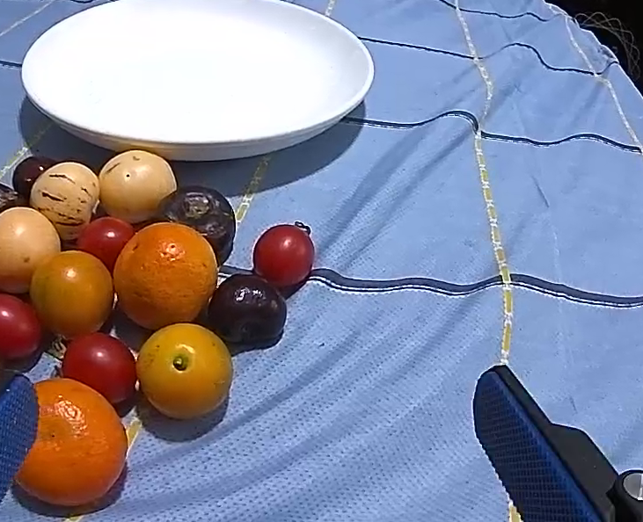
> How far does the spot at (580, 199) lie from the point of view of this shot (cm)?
33.8 centimetres
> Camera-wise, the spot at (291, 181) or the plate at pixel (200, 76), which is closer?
The spot at (291, 181)
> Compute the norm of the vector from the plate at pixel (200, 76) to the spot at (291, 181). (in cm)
13.6 centimetres
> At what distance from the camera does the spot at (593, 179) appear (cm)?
35.8 centimetres
